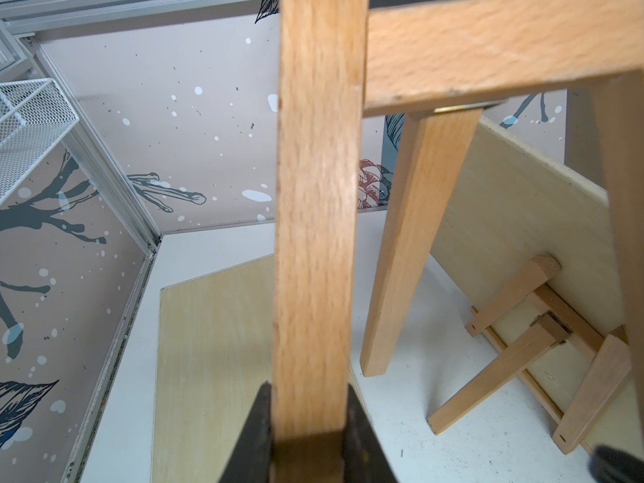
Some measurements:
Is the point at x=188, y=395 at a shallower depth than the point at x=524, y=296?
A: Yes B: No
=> B
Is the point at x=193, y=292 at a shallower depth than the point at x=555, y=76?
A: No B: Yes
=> A
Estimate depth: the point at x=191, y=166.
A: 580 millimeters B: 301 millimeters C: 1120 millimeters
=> A
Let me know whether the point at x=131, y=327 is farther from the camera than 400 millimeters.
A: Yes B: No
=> A
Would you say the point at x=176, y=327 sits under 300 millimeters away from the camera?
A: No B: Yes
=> A
